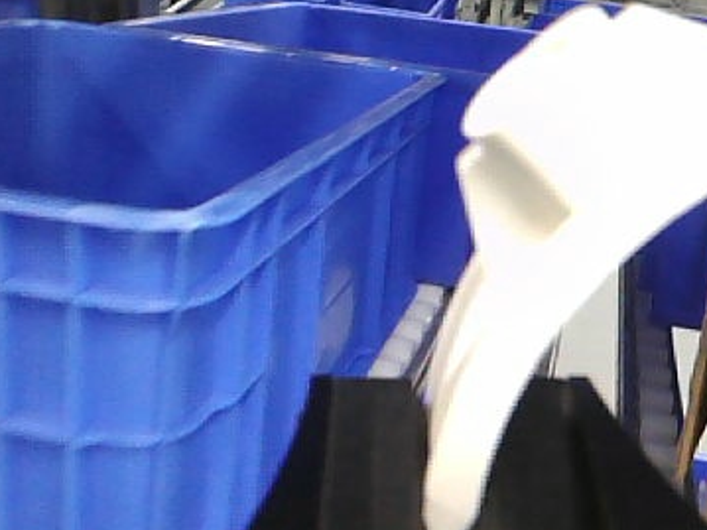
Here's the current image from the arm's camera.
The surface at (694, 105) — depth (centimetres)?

9.1 cm

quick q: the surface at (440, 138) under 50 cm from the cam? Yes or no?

no

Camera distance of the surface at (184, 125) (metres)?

0.734 m

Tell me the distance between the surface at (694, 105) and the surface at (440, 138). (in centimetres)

60.3 cm

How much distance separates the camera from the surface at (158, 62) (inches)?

28.6 in

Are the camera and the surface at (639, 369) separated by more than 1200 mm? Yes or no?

no

